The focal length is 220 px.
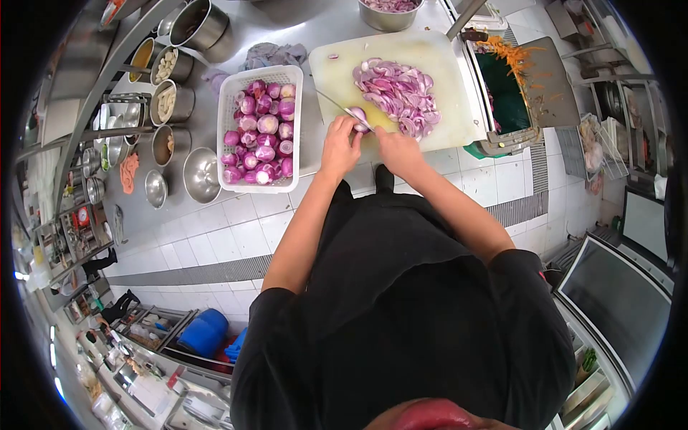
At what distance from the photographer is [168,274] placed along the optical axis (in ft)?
6.643

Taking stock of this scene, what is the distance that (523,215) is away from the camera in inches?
57.58

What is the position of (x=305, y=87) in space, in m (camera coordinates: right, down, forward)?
(-0.120, -0.365, 0.543)

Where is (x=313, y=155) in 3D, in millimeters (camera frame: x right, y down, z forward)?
(-94, -163, 580)

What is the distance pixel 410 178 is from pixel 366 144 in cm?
17.4

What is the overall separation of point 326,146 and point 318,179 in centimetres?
7.7

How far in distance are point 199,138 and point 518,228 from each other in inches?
86.32

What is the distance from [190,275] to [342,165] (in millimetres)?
2441

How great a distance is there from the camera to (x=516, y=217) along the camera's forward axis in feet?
4.869

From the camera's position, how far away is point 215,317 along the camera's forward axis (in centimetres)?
186.6

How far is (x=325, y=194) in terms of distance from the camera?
449mm

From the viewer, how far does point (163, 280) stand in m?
2.141

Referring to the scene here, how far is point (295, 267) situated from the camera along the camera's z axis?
0.381 m

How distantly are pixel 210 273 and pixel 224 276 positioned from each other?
21.2 cm

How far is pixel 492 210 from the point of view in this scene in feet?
4.849

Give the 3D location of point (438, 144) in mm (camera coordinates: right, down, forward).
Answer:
(237, -185, 520)

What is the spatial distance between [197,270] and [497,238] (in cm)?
250.8

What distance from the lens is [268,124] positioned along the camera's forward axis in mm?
495
